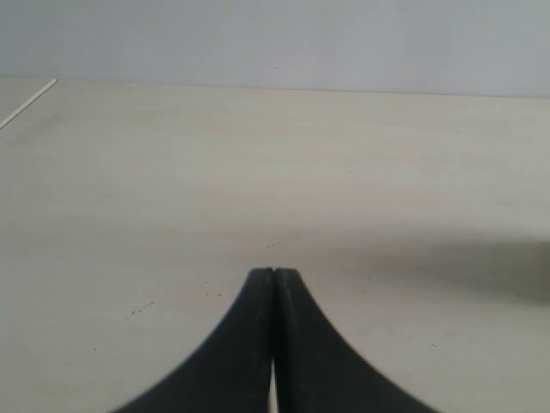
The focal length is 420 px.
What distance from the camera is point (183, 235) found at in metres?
0.393

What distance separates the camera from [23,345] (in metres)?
0.299

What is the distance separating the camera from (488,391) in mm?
277

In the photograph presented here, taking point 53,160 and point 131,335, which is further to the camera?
point 53,160

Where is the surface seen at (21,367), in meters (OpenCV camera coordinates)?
(-0.169, 0.121, 0.286)

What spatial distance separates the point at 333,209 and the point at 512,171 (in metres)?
0.226

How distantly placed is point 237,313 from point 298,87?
608mm

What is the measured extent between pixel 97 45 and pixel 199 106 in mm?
184

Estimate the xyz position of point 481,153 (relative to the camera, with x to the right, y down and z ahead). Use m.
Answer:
(0.254, -0.041, 0.521)

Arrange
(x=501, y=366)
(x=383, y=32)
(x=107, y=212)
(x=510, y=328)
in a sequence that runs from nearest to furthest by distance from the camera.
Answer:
(x=501, y=366), (x=510, y=328), (x=107, y=212), (x=383, y=32)

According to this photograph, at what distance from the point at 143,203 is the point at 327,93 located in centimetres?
35.7

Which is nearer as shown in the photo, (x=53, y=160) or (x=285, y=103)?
(x=53, y=160)

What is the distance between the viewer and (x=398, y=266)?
365mm

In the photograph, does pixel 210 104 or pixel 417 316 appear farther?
pixel 210 104

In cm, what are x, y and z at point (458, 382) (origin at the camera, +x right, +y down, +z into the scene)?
(12.2, 12.8, 28.2)

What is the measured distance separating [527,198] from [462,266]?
0.143 m

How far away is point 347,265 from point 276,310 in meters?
0.280

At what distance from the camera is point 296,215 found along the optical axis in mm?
418

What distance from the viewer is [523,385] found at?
280mm

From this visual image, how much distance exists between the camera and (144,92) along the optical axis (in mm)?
649

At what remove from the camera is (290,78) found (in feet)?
2.161

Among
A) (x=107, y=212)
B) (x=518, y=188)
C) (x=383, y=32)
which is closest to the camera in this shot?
(x=107, y=212)

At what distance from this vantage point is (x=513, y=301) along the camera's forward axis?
0.337 meters
